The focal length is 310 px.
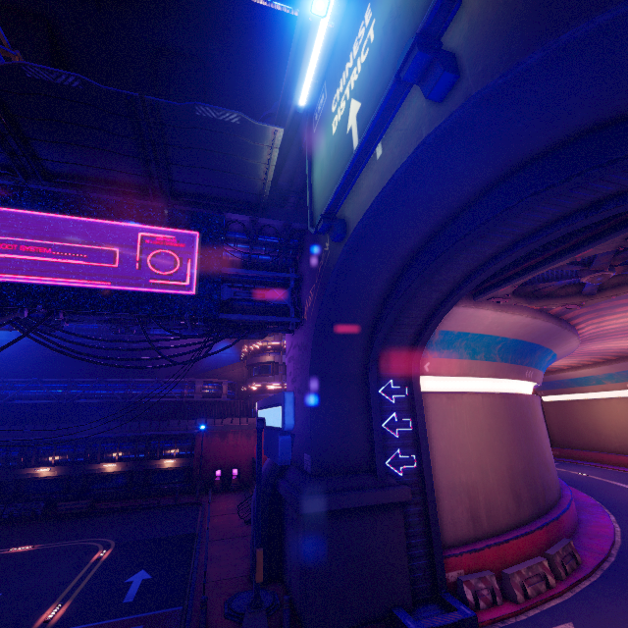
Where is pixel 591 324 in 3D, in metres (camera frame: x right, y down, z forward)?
(17.60, 0.65, 19.94)

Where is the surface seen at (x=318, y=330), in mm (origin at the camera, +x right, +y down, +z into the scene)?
(179, 655, 12711)

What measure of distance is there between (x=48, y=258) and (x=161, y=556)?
1585 cm

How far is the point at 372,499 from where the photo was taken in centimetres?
1153

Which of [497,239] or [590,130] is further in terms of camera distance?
[497,239]

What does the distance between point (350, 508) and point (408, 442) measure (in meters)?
3.73

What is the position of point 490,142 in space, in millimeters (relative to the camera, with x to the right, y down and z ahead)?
(3477, -3381, 6199)

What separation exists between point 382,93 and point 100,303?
11791mm

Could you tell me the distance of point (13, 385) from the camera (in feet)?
93.1

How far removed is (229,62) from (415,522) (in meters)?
76.4

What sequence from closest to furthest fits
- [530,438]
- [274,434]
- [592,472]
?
[274,434]
[530,438]
[592,472]

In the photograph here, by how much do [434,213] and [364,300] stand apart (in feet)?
14.6

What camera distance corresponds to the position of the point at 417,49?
17.0ft

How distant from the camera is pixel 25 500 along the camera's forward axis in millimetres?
26578

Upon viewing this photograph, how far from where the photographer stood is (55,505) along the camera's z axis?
88.3 ft

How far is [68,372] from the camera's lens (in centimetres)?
3953

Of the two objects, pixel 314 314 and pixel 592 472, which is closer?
pixel 314 314

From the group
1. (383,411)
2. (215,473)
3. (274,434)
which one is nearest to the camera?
(274,434)

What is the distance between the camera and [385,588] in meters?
11.0

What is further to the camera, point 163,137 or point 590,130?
point 163,137

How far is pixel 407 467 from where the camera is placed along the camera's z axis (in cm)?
1296

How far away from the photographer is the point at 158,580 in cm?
1420

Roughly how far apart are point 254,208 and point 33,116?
24.3 ft
